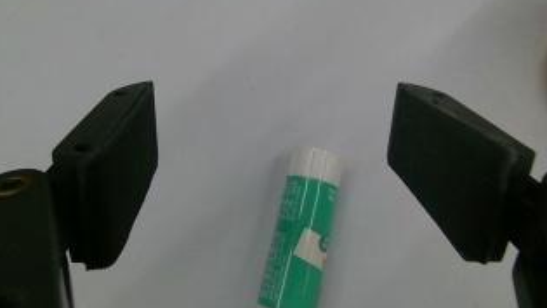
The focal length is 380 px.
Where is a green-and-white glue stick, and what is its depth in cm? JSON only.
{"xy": [303, 230], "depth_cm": 16.4}
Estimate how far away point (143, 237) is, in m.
0.194
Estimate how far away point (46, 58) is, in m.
0.240
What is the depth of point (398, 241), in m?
0.180
